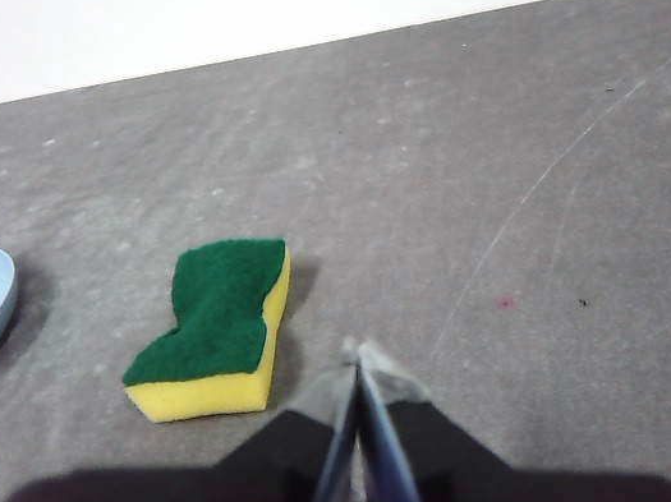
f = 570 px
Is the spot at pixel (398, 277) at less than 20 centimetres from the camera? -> no
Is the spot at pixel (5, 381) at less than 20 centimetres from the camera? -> no
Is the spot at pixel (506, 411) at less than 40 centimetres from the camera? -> yes
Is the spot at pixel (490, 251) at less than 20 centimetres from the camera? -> no
